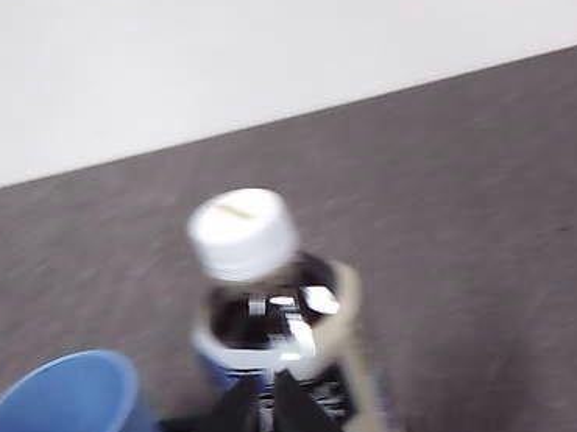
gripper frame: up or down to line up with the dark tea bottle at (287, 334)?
down
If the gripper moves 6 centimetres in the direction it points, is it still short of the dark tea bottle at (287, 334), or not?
yes
